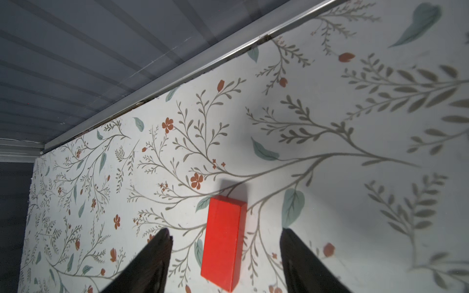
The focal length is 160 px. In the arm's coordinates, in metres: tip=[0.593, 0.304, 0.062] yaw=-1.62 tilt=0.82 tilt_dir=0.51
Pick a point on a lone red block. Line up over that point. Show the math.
Lone red block: pixel (223, 241)
Where the gripper would land: (255, 221)
Offset right in the image ≈ -0.021 m
Offset up in the image ≈ -0.013 m
Image right, in the arm's axes = (cos(yaw), sin(yaw)) = (cos(-1.62), sin(-1.62)) = (-0.049, -0.999)
Image up, in the arm's axes = (-sin(yaw), cos(yaw)) = (0.999, -0.049)
Move = offset right · image right + offset up · image up = -0.021 · (-0.049, -0.999) + (-0.013) · (0.999, -0.049) = (-0.012, 0.022) m
Goal = tip + move = (0.593, 0.304) + (-0.012, 0.022) = (0.581, 0.326) m
Distance to move = √((-0.012)² + 0.022²) = 0.025 m
Already lined up (within 0.02 m)? 0.025 ≥ 0.02, so no
